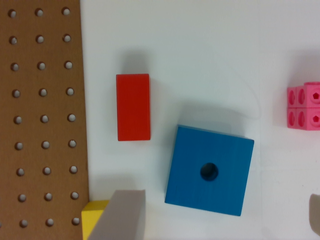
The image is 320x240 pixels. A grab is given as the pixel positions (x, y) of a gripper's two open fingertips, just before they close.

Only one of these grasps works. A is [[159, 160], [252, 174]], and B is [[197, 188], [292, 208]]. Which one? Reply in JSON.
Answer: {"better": "A", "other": "finger_hits_object"}

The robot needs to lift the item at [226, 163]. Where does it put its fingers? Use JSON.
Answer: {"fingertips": [[158, 158], [253, 175]]}

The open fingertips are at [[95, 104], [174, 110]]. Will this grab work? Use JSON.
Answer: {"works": true}

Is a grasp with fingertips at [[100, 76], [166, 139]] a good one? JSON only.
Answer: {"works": false, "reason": "blocked"}

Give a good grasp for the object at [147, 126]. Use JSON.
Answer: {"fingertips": [[107, 108], [162, 107]]}

